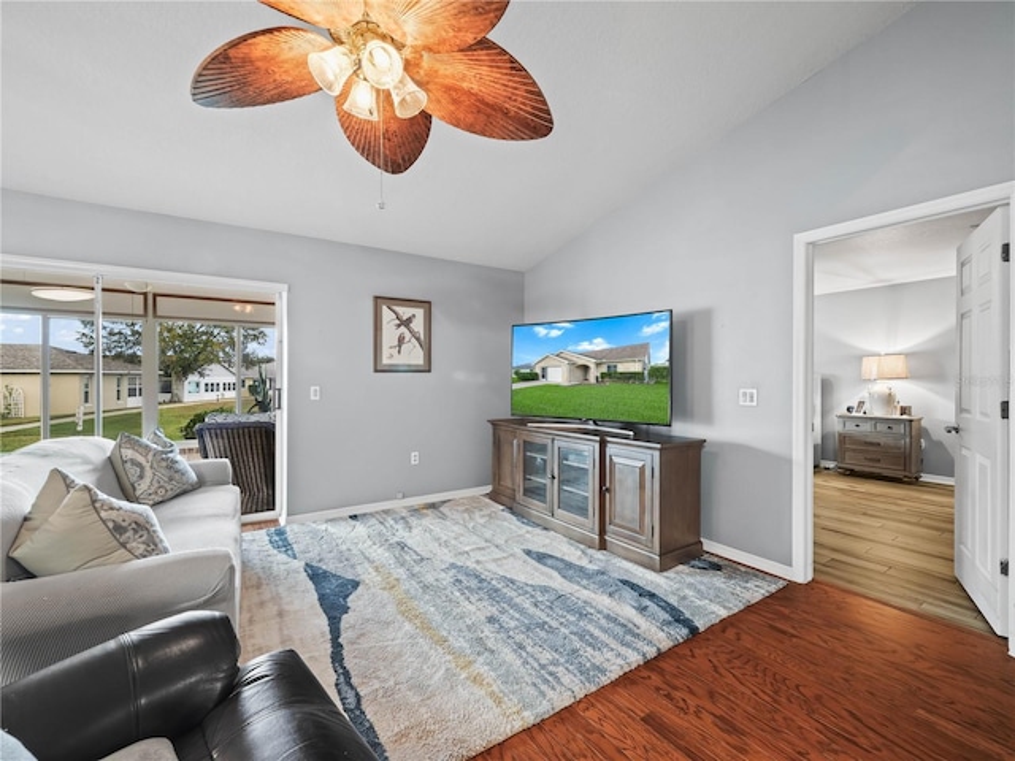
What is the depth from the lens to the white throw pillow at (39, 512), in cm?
142.4
